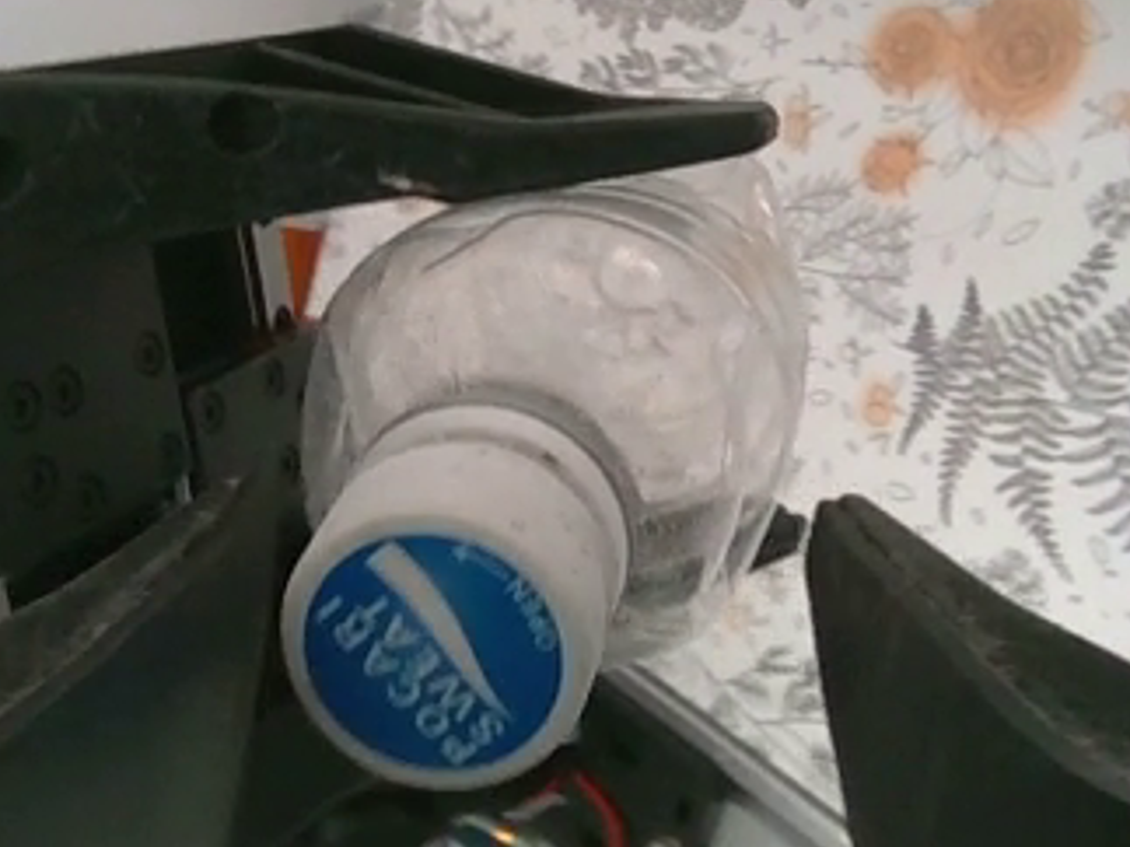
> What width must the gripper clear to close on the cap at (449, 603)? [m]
0.027 meters.
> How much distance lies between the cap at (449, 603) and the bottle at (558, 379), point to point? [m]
0.044 meters.
